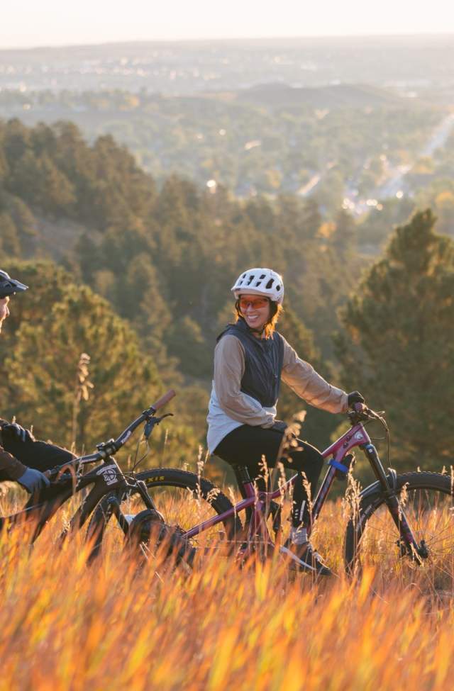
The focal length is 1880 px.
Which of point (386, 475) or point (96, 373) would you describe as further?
point (96, 373)

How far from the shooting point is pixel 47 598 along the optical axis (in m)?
6.12

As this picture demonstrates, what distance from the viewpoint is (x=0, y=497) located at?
13.5 metres

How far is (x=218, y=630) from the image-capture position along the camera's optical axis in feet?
20.0

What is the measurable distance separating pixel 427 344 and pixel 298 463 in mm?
45759

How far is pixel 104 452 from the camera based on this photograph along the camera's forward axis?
9797 millimetres

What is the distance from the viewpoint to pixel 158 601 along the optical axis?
6.77 meters

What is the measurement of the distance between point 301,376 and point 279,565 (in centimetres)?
286

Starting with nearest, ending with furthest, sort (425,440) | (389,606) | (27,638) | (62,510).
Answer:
(27,638)
(389,606)
(62,510)
(425,440)

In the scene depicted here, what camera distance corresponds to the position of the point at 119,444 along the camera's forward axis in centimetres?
980

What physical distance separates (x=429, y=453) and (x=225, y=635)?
4992 centimetres

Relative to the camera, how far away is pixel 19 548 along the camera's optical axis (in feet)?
24.8

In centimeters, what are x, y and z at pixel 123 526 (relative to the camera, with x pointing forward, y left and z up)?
(969, 53, -93)

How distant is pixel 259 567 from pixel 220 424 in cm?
315

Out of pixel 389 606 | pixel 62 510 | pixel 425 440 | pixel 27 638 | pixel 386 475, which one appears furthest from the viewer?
pixel 425 440

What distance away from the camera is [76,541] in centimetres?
883

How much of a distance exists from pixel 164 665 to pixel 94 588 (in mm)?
1474

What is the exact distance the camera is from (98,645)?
5.33 m

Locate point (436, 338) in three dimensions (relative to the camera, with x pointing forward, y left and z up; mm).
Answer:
(56656, -6304, 213)

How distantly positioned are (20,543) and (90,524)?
6.59 ft

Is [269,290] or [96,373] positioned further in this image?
[96,373]

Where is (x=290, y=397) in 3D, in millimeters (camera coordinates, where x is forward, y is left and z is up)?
(74750, -2519, -2055)

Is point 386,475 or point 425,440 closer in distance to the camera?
point 386,475
